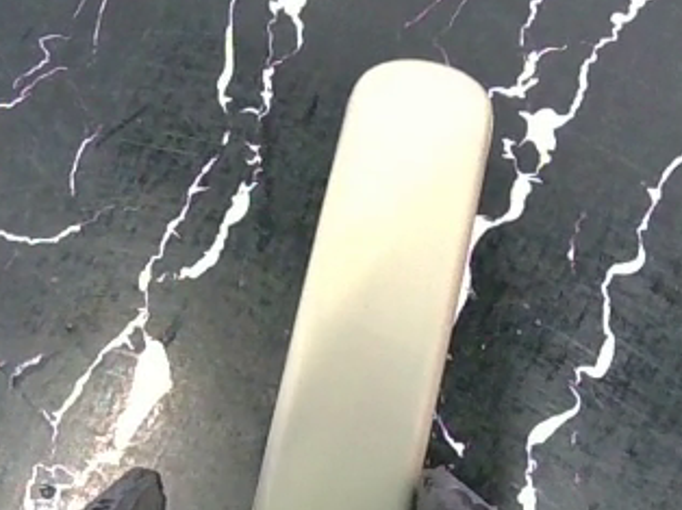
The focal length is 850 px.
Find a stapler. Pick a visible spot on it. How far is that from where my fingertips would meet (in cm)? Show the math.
Where the fingertips would meet: at (291, 495), depth ≈ 14.9 cm
Stapler: at (376, 322), depth ≈ 15.1 cm
Ahead = object depth - fingertip depth = 15.1 - 14.9 = 0.2 cm
Right of the fingertips ≈ 1.5 cm
Down from the fingertips ≈ -3.0 cm
Total distance = sqrt(ahead^2 + right^2 + down^2) = sqrt(0.2^2 + 1.5^2 + (-3.0)^2) = 3.4 cm
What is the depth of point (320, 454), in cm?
15.1
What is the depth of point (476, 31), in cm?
19.2
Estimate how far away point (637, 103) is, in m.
0.190
